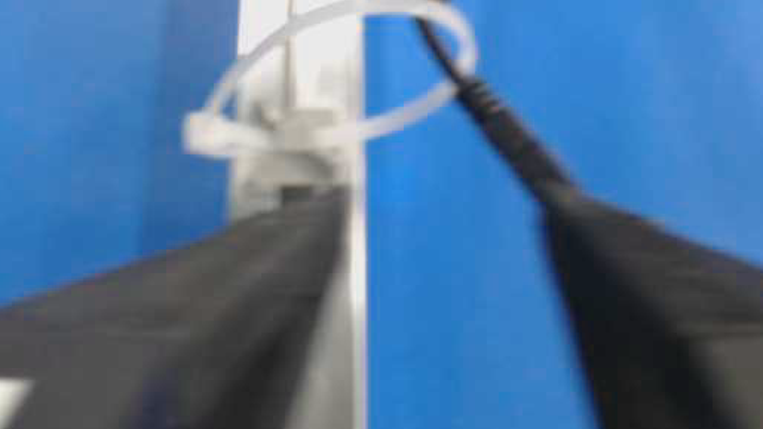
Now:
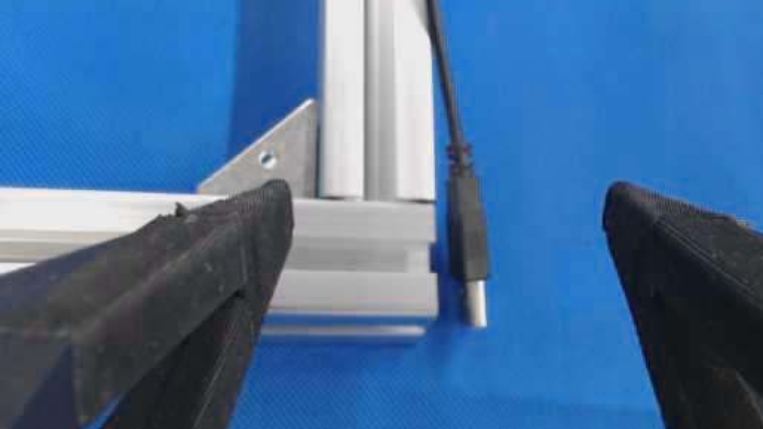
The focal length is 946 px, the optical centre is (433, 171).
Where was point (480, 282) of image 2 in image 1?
out of view
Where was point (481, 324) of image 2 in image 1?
out of view
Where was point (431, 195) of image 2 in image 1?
out of view
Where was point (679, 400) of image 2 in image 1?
on the gripper
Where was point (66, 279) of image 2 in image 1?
on the gripper
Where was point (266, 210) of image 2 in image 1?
on the gripper
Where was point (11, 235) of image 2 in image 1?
out of view
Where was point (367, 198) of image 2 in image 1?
out of view
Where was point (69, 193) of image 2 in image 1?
out of view
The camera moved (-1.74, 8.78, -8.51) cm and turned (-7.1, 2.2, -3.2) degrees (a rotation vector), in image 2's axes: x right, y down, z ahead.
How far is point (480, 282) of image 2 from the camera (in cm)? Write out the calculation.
In image 1: out of view, so can't triangulate
Depth by eye ≈ 25.2 cm
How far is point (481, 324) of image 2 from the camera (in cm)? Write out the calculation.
In image 1: out of view, so can't triangulate
Depth by eye ≈ 24.9 cm
